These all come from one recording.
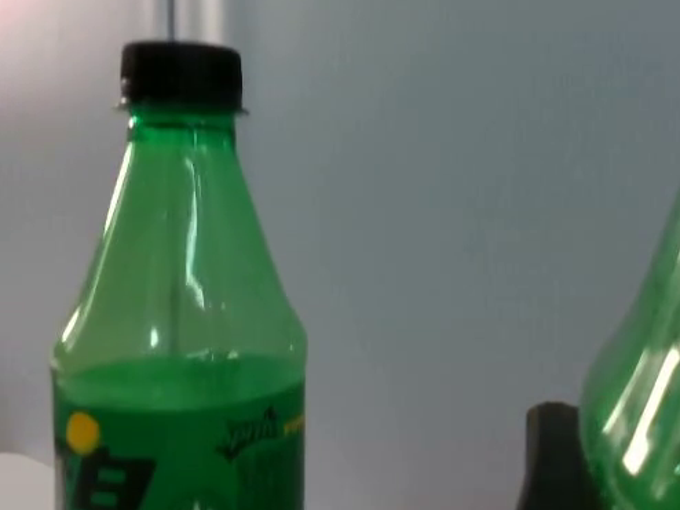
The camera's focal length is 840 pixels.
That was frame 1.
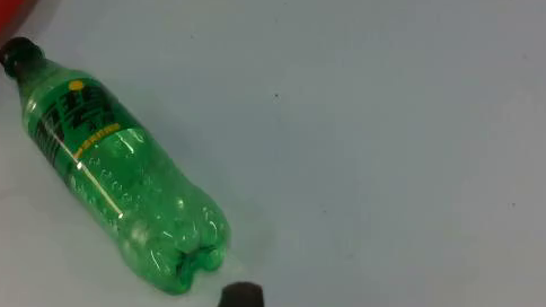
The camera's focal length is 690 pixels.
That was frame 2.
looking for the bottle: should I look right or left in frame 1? Left.
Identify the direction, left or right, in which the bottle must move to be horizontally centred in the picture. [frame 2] Right.
